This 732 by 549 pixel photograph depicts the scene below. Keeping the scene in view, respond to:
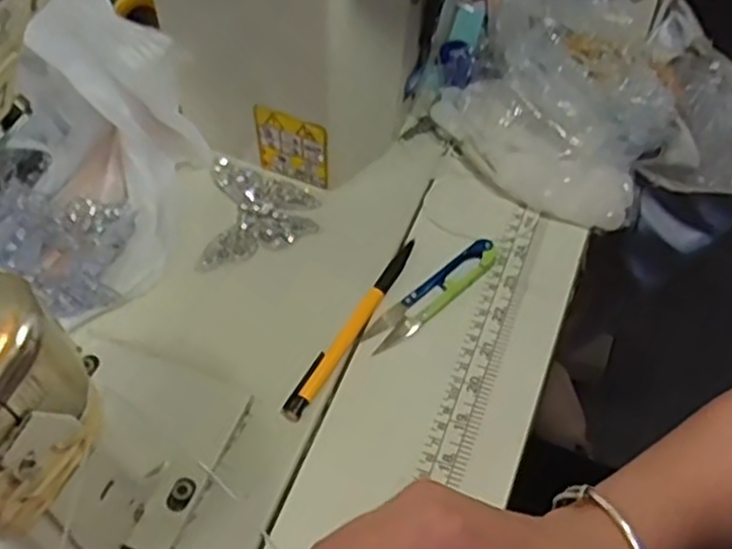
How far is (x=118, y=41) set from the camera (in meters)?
0.414

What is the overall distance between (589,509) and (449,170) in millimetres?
287

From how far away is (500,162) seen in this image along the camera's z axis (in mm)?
507

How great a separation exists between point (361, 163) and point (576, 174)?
14.3cm

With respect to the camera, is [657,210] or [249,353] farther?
[657,210]

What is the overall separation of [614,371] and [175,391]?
1.467 m

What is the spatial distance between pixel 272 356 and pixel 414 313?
89 mm

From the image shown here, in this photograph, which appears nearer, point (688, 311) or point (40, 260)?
point (40, 260)

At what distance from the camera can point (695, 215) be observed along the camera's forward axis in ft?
1.872

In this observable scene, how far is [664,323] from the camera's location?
1.702 metres

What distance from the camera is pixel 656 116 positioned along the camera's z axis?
45.7 cm

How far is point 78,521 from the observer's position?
38.4cm

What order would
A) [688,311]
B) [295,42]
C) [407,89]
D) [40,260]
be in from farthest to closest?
[688,311] → [407,89] → [40,260] → [295,42]

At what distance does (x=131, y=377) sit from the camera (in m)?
0.439

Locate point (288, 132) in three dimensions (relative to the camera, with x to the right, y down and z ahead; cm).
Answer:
(-4.8, -8.9, 48.9)

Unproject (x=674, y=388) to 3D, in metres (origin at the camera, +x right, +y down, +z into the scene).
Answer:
(0.752, 0.278, 1.784)

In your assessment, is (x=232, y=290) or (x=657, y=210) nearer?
(x=232, y=290)

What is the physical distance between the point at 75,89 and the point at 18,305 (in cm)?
28.8

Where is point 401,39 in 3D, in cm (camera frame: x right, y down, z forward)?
(2.3, -14.9, 48.7)

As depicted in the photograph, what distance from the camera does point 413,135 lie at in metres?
0.546

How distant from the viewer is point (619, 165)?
19.29 inches

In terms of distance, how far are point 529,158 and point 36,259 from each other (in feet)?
1.027

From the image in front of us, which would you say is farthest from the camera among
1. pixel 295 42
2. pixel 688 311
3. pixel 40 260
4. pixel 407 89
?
pixel 688 311
